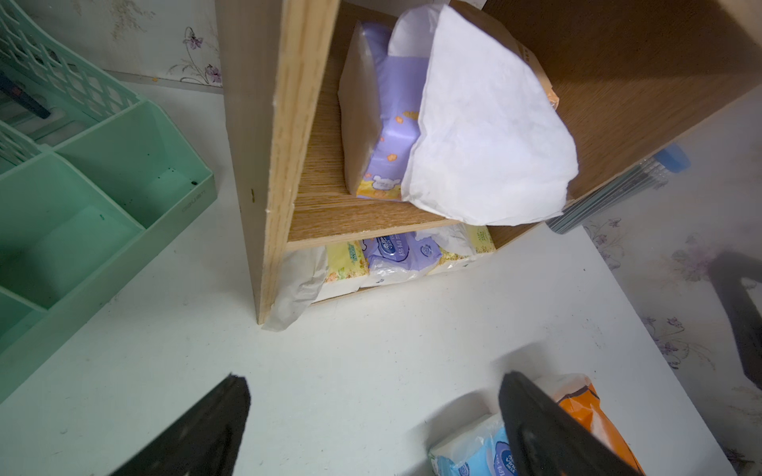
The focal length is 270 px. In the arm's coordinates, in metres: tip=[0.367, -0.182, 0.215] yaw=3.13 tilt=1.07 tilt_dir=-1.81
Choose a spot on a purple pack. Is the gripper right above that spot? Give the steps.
Purple pack: at (382, 81)
Where the gripper would land: (296, 401)
Offset right in the image ≈ -0.008 m (measured in the arm's xy plane; from this camera angle, the point appears right of the landing spot)
Offset up in the image ≈ 0.125 m
Image right, in the arm's axes = (cos(yaw), sin(yaw)) = (cos(3.13), sin(3.13)) = (-1.000, 0.012)
Image up, in the arm's axes = (-sin(yaw), cos(yaw)) = (-0.012, -1.000)
Move = offset right × image right + offset up × image up = -0.008 × (-1.000, 0.012) + 0.125 × (-0.012, -1.000) = (0.007, -0.125) m
Target = tip + move = (0.367, -0.182) + (0.007, -0.125) = (0.374, -0.307) m
Length of the move = √(0.007² + (-0.125)²) = 0.125 m
Lined up (within 0.02 m)? 0.125 ≥ 0.02, so no
